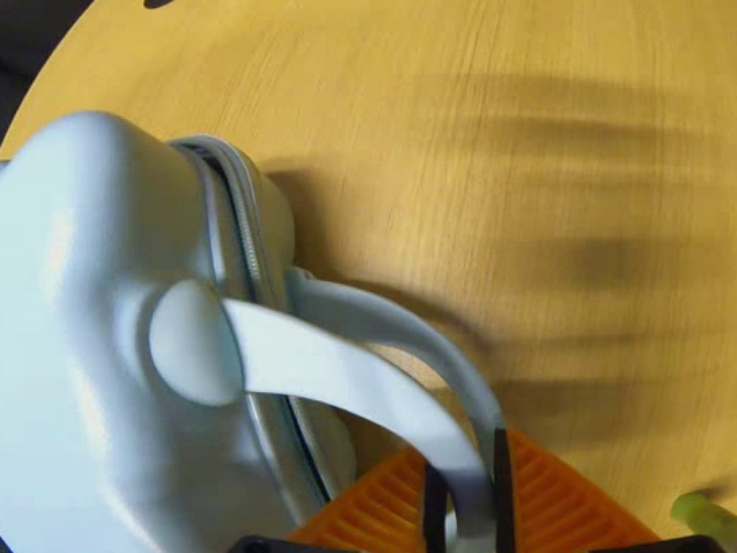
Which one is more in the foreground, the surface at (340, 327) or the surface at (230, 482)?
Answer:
the surface at (230, 482)
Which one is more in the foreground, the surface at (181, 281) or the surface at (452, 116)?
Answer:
the surface at (181, 281)
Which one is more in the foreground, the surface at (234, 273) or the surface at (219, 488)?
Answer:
the surface at (219, 488)
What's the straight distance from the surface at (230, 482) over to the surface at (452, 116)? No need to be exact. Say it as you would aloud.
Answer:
twenty-two centimetres
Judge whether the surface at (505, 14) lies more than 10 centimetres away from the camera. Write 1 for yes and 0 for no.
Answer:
1
